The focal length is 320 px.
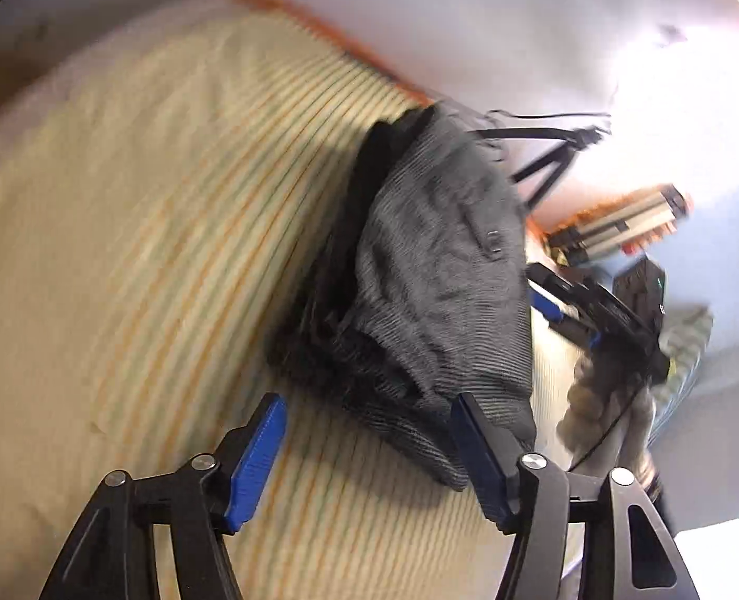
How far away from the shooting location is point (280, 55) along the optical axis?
20.7 cm

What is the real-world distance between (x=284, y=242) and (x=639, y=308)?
11.97 inches

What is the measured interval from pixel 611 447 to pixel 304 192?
326 millimetres

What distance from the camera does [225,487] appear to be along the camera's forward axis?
2.47 inches

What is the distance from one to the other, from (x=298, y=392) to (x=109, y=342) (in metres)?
0.09

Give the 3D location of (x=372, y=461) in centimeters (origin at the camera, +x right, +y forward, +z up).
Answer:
(0.2, 14.9, -8.2)

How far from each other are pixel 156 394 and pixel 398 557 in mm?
149

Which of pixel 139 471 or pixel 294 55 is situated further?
pixel 294 55

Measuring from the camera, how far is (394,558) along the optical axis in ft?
0.43

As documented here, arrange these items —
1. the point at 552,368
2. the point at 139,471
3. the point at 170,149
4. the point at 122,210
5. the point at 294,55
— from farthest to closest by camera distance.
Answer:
the point at 552,368, the point at 294,55, the point at 170,149, the point at 122,210, the point at 139,471

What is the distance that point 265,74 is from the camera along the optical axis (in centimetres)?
18.9

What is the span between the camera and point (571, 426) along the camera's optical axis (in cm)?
25.3

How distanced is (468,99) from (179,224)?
0.45m

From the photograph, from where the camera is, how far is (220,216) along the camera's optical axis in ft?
0.46

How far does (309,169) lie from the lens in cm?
18.5

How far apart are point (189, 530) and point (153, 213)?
12.8 centimetres

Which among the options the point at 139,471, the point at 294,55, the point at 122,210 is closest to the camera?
the point at 139,471

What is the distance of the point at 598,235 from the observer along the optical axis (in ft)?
1.59

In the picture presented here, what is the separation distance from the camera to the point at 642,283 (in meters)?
0.22

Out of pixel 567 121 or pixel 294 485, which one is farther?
pixel 567 121

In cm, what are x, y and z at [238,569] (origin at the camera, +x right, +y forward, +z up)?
(-5.5, 8.9, -11.1)

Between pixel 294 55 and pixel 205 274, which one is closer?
pixel 205 274

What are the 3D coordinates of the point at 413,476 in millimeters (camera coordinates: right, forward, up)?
(25, 162, -100)
